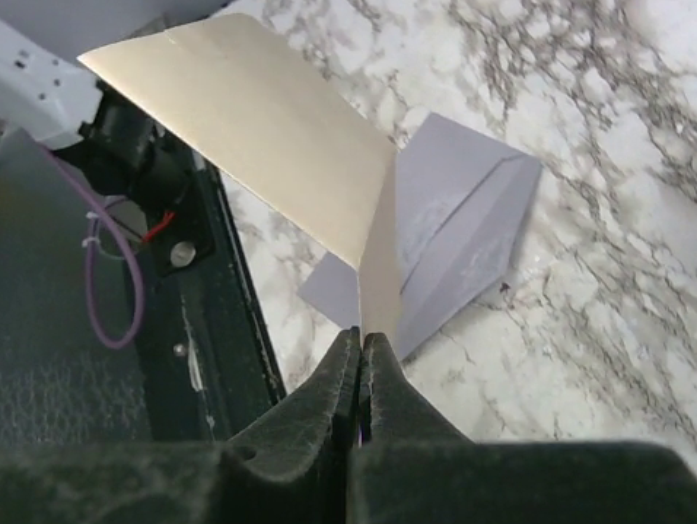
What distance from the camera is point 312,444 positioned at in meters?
0.08

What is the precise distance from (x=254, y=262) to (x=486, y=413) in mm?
272

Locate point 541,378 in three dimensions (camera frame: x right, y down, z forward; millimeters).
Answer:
(148, 89, 426)

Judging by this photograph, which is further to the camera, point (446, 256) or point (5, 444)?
point (5, 444)

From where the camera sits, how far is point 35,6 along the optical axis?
2.413 feet

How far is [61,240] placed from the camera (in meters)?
0.69

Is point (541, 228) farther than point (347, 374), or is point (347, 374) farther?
point (541, 228)

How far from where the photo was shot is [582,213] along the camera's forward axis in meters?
0.46

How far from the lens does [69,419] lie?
590mm

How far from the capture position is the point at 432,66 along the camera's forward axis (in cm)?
58.1

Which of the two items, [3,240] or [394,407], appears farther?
[3,240]

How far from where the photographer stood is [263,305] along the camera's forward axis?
552 mm

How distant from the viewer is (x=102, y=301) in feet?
2.08

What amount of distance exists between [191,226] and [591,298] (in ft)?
1.33

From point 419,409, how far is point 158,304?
0.55 m

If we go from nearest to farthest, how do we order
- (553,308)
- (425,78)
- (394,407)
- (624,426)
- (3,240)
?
(394,407) → (624,426) → (553,308) → (425,78) → (3,240)

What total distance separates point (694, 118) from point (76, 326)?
25.04 inches

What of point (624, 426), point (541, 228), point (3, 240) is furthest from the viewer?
point (3, 240)

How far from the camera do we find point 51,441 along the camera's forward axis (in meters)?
0.59

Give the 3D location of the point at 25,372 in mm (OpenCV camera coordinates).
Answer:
(-348, 120, 638)

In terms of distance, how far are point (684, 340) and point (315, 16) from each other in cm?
52.8

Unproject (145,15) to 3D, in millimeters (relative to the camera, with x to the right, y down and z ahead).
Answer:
(-272, -331, 787)

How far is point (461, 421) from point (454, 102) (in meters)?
0.30
